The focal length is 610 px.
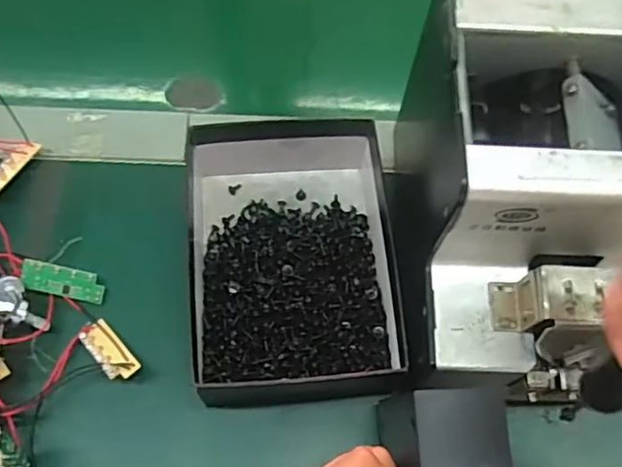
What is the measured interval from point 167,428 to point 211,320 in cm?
6.6

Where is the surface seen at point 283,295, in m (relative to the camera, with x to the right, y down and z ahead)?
(-0.017, 0.038, 0.363)

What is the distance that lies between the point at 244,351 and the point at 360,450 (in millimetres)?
108

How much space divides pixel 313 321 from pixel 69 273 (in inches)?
5.91

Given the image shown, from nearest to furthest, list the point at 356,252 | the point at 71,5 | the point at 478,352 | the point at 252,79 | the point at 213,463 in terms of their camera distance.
the point at 478,352 → the point at 213,463 → the point at 356,252 → the point at 71,5 → the point at 252,79

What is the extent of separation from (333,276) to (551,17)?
0.576 feet

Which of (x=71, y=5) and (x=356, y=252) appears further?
(x=71, y=5)

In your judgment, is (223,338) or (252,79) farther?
(252,79)

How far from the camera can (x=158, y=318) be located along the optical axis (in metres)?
0.362

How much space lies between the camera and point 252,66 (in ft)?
2.740

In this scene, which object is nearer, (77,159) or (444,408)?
(444,408)

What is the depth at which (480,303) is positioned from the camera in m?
0.293

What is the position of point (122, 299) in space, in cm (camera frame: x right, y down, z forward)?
(-11.5, 4.1, 36.7)

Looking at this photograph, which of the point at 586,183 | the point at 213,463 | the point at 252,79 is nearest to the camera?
the point at 586,183

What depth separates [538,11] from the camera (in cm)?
28.5

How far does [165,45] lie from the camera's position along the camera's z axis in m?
0.831

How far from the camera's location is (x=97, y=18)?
791 millimetres

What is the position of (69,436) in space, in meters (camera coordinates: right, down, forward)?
(-0.137, 0.115, 0.332)

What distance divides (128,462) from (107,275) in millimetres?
114

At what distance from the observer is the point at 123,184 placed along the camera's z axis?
15.84 inches

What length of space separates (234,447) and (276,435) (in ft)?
0.082

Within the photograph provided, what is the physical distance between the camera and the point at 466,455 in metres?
0.251

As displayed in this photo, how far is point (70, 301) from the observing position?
1.194 ft
